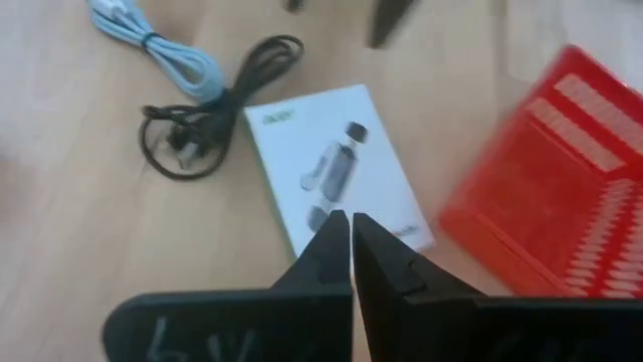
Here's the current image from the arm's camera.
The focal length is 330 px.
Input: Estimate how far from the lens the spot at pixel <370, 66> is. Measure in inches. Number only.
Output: 9.9
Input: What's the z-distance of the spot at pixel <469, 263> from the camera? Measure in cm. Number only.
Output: 21.6
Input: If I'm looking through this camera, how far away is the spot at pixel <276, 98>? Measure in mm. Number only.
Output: 227
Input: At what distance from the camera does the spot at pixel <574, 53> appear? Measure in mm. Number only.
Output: 217
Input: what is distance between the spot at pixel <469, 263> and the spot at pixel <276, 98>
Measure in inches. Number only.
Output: 6.7
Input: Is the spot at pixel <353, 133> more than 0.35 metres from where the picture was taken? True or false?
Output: false
